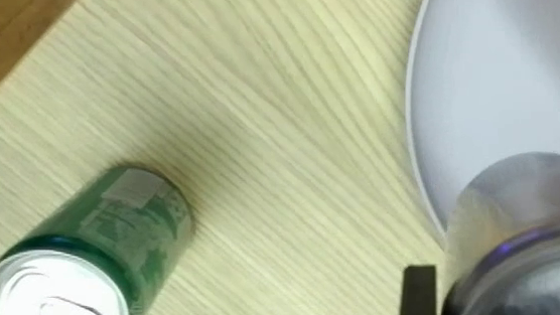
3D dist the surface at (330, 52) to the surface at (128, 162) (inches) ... 4.6
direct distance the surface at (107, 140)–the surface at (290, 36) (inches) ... 4.1
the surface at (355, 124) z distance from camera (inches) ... 14.5
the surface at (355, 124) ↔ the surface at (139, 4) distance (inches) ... 4.4
